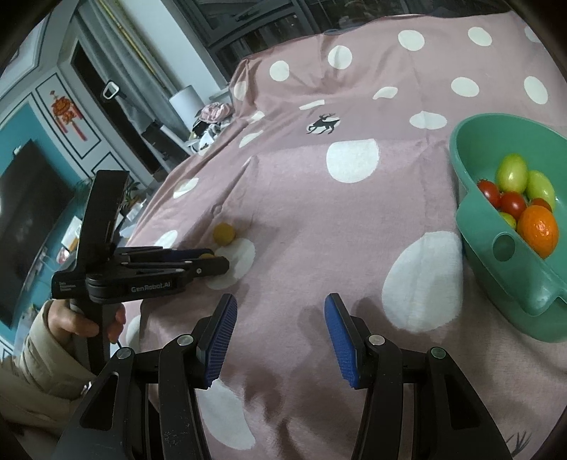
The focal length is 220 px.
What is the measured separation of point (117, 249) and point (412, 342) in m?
0.27

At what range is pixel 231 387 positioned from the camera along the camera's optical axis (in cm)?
11.2

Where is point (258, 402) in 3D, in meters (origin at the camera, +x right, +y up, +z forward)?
(-0.014, -0.092, 0.100)

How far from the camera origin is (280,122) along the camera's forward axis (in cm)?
47.9

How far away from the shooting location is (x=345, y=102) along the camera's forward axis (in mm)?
434

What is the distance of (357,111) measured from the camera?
370 mm

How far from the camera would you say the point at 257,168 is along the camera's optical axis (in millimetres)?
321

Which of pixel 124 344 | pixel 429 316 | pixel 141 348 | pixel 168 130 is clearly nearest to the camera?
pixel 429 316

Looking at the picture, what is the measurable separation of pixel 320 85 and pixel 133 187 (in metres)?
2.28

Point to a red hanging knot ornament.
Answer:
(67,113)

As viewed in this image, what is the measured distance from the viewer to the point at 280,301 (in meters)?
0.18

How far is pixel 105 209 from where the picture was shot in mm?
125

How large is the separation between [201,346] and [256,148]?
0.42m

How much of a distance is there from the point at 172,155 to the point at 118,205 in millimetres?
1425

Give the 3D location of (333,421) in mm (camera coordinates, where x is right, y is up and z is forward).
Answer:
(27, -94, 83)

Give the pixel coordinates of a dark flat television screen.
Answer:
(25,219)

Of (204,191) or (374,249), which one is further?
(204,191)

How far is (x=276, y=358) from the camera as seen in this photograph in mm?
147

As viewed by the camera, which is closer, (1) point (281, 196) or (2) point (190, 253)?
(2) point (190, 253)
